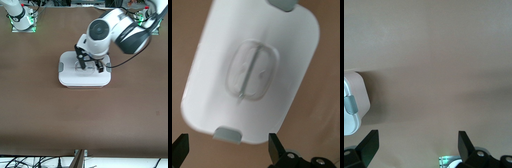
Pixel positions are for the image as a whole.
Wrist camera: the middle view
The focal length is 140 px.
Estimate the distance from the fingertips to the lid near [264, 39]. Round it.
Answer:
20cm
